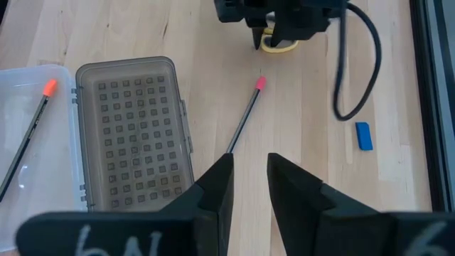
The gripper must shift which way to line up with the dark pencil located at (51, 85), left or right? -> left
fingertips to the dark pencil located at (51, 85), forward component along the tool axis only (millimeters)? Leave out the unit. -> 225
